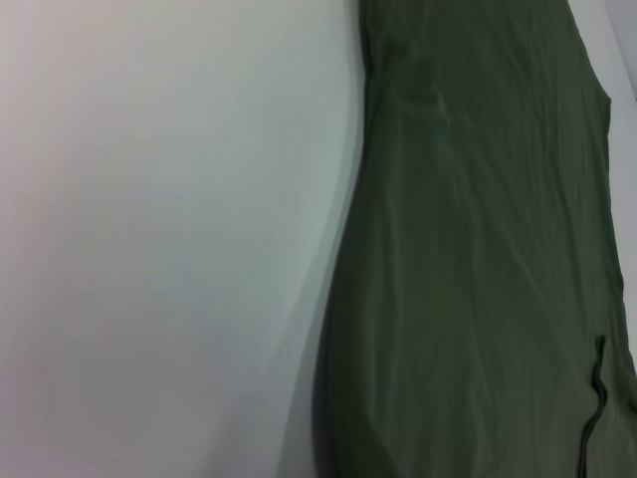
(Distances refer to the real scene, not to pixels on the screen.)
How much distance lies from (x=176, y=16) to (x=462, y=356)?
0.199 metres

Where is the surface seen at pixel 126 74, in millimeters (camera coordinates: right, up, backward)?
(-47, 43, -156)

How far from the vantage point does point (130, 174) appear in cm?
15.2

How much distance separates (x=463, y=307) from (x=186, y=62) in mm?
188

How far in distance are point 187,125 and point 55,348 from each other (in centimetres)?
7.2

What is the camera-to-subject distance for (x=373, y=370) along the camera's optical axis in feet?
0.728

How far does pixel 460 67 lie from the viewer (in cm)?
35.7

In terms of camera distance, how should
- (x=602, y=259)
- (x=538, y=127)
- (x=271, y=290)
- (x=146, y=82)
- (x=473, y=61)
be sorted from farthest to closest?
(x=602, y=259) > (x=538, y=127) > (x=473, y=61) > (x=271, y=290) > (x=146, y=82)

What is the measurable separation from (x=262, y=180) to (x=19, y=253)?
0.277 feet

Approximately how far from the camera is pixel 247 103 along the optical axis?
0.194 m

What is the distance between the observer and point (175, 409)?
0.151m

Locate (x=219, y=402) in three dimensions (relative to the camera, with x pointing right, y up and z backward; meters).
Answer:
(-0.025, -0.043, -0.164)

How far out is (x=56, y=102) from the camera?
5.42 inches

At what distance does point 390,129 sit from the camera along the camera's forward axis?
0.842 ft

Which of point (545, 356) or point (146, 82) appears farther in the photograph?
point (545, 356)

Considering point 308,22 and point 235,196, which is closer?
point 235,196

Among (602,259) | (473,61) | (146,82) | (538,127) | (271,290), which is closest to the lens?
(146,82)

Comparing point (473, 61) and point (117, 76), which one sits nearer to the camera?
point (117, 76)

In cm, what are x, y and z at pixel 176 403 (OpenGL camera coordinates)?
(-3.4, -4.0, -15.2)

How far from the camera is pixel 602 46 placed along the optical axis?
0.866 metres

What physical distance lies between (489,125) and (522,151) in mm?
68

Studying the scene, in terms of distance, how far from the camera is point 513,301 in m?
0.363

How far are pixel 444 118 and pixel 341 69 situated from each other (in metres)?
0.079
